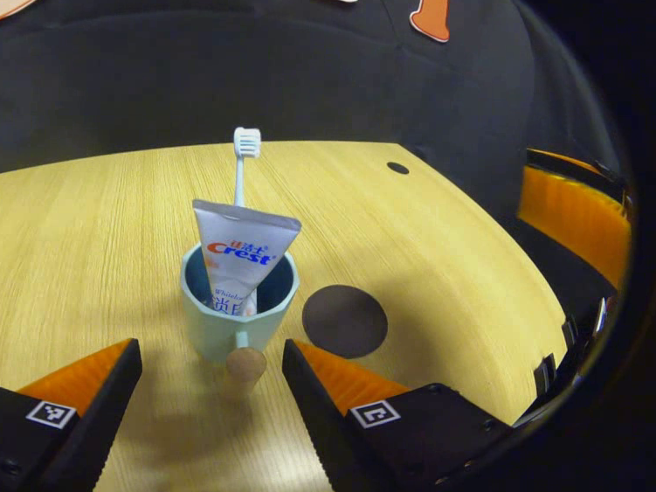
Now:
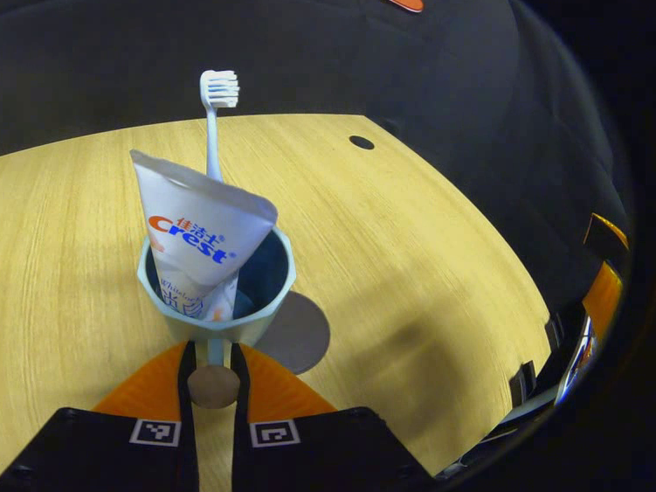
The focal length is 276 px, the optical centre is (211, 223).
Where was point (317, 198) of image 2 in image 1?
[365, 214]
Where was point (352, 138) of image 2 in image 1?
[389, 164]
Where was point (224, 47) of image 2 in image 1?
[282, 77]
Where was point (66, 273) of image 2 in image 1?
[148, 267]
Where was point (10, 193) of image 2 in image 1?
[78, 195]
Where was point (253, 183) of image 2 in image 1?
[311, 200]
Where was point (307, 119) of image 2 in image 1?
[349, 145]
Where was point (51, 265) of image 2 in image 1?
[132, 260]
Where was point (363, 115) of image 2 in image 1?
[397, 143]
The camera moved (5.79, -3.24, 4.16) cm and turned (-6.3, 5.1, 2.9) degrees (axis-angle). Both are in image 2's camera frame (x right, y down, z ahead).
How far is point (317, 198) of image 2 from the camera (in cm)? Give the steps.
In image 1: (365, 214)
Lens distortion: too large to triangulate
Depth ≈ 36.3 cm
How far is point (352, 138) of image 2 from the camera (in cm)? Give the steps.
In image 1: (389, 164)
Lens distortion: too large to triangulate
Depth ≈ 51.0 cm
